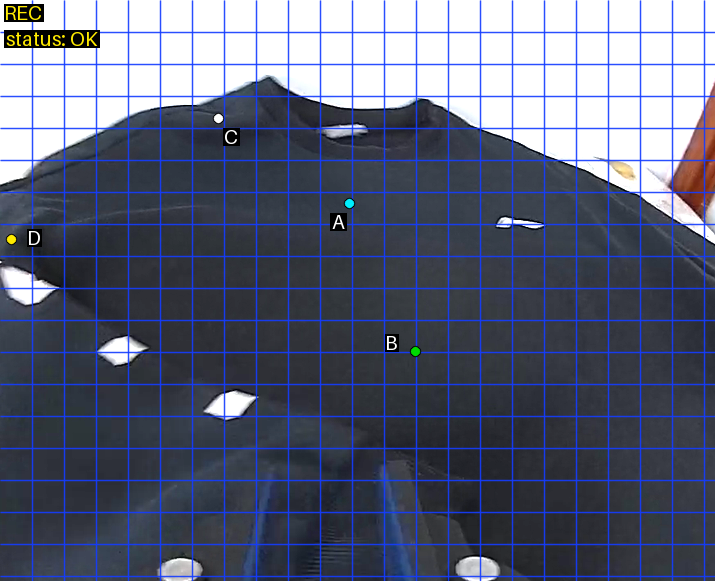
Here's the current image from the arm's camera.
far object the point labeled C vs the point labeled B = point labeled C
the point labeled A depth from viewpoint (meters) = 0.38
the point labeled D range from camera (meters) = 0.26
